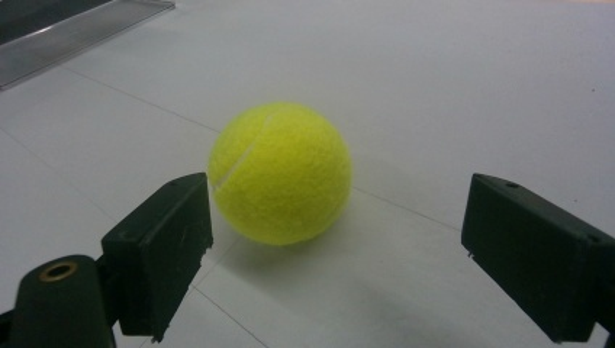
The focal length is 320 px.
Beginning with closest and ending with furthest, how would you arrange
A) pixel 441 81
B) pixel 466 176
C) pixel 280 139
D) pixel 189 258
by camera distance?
pixel 189 258 < pixel 280 139 < pixel 466 176 < pixel 441 81

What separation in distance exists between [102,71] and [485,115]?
1.248ft

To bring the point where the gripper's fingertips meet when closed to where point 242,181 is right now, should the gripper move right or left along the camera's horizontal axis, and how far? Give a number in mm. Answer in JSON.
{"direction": "left", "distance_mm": 34}

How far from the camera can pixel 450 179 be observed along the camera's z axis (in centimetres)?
17.9

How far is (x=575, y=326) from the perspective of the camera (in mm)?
66

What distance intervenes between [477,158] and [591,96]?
102 mm

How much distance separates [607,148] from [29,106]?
0.470 m

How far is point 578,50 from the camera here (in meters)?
0.249

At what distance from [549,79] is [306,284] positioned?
230 millimetres

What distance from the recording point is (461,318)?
12.8 centimetres

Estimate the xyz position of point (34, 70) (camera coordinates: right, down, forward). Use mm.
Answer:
(-322, -122, 370)

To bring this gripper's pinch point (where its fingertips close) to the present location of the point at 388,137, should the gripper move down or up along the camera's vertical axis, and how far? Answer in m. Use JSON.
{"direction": "up", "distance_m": 0.031}

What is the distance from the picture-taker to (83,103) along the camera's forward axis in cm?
30.1

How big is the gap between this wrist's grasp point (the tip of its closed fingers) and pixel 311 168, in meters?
0.018

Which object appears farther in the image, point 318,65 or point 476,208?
point 318,65

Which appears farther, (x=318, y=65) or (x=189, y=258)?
(x=318, y=65)

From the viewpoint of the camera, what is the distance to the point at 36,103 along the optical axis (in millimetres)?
314

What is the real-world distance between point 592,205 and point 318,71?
0.692 ft

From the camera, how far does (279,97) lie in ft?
0.855

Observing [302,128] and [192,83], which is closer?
[302,128]

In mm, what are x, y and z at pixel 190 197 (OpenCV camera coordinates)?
(-30, 6, 81)

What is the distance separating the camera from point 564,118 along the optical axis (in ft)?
0.653

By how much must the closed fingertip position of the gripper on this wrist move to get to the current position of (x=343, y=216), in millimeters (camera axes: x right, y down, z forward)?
(11, 17, 59)

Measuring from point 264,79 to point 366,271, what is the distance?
7.92 inches

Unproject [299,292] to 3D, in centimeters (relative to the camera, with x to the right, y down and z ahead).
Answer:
(-0.3, 5.5, 14.6)

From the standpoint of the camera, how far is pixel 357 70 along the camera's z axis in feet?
0.896

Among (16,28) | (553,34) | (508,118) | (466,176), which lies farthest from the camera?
(16,28)
